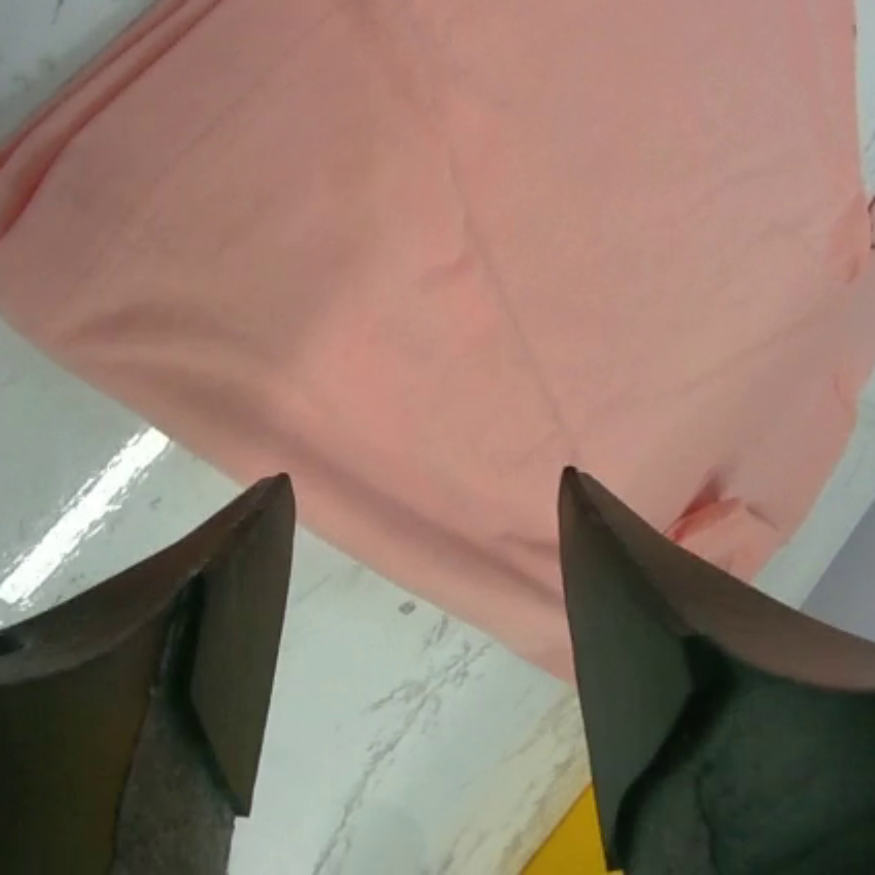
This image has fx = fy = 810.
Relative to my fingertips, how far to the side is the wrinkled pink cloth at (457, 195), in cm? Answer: I'd say 1.1 centimetres right.
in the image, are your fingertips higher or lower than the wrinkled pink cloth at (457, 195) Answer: The fingertips are lower in the image.
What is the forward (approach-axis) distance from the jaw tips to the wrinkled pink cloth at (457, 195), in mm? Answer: Looks like 128 millimetres.
